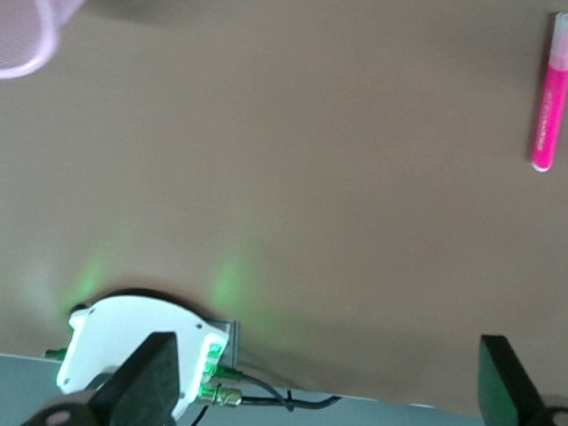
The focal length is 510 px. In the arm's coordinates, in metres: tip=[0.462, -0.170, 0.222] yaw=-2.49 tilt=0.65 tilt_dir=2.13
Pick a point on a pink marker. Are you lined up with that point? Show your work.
Pink marker: pixel (566, 29)
Spot straight below the gripper: (365, 38)
Error right in the image ≈ 0.124 m
Error up in the image ≈ 0.011 m
Image right, in the arm's axes = (cos(yaw), sin(yaw)) = (cos(-2.49), sin(-2.49)) = (-0.795, -0.606)
Image up, in the arm's axes = (-sin(yaw), cos(yaw)) = (0.606, -0.795)
Move = error right × image right + error up × image up = 0.124 × (-0.795, -0.606) + 0.011 × (0.606, -0.795) = (-0.092, -0.084) m
Target = tip + move = (0.462, -0.170) + (-0.092, -0.084) = (0.370, -0.254) m
Length of the move = √((-0.092)² + (-0.084)²) = 0.125 m
Lined up (within 0.02 m)? 0.125 ≥ 0.02, so no
